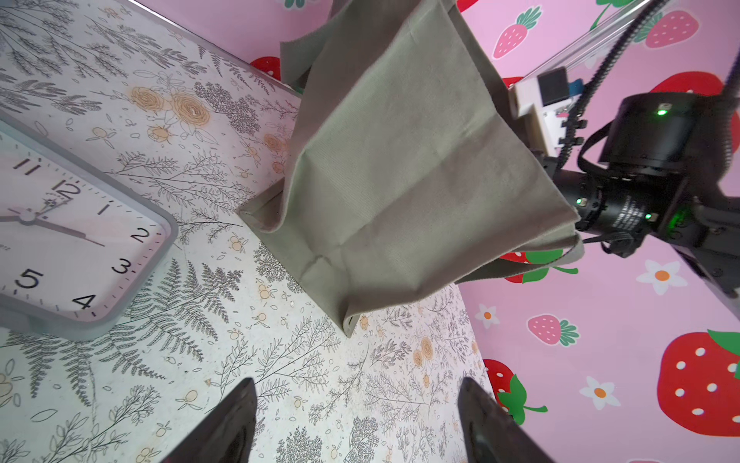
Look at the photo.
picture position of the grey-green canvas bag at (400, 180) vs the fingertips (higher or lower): higher
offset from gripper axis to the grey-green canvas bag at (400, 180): right by 3.8 cm; up by 2.4 cm
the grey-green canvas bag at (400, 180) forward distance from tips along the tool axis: 18.2 cm
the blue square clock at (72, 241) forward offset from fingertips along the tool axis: 11.8 cm
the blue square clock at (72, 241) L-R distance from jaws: left by 22.6 cm
